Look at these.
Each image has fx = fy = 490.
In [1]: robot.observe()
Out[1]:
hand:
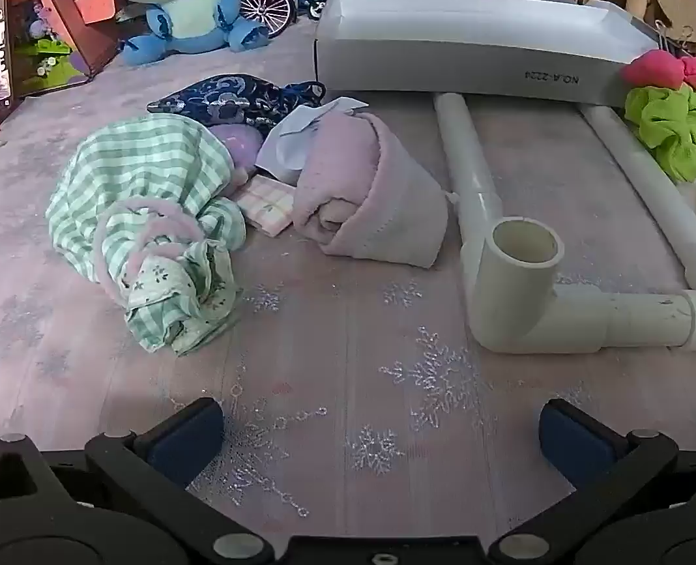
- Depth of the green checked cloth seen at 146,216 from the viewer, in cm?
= 15.8
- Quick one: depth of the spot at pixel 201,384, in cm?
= 16.3
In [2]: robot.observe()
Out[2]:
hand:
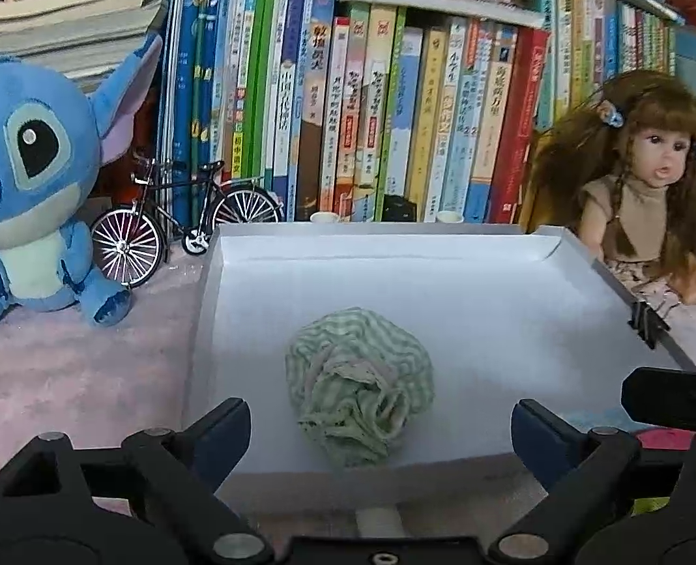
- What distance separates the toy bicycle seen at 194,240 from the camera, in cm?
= 40.3
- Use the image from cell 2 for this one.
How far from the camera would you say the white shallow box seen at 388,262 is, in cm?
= 38.6
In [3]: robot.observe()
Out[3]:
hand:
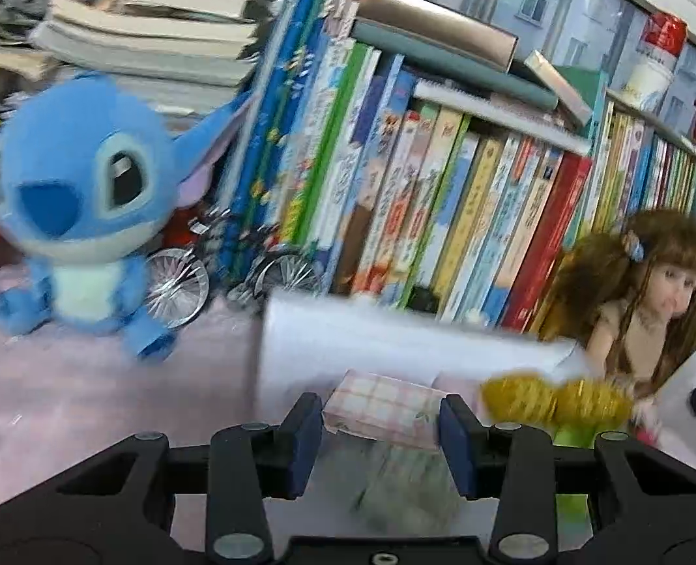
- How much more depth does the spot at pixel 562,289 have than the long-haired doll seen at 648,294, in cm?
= 7.1
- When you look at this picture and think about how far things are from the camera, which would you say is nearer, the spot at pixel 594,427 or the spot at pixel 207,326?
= spot at pixel 594,427
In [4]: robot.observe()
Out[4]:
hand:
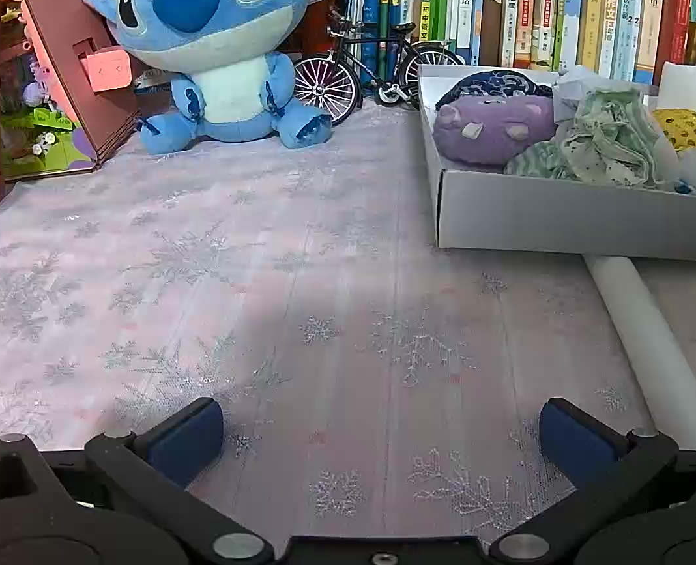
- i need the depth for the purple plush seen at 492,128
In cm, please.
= 23.1
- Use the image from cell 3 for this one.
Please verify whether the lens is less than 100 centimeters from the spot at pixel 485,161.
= Yes
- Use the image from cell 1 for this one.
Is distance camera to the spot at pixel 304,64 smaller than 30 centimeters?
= No
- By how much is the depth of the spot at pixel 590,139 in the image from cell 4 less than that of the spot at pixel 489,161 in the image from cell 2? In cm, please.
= 31.1
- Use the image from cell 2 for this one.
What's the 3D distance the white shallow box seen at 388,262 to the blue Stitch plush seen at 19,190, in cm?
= 27.6
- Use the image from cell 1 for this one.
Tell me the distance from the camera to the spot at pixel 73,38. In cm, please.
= 38.5
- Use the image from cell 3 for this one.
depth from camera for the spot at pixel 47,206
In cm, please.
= 25.0
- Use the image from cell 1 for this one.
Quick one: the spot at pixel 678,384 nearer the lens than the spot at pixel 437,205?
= Yes
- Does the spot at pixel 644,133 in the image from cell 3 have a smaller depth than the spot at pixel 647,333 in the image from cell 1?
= No
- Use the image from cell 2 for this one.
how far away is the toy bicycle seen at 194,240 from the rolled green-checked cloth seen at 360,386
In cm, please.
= 26.4
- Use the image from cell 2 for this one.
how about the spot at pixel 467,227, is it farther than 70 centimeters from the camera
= No
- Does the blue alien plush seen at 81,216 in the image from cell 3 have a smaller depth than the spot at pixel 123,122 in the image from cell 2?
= Yes
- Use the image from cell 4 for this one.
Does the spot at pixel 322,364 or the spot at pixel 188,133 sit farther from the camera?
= spot at pixel 188,133
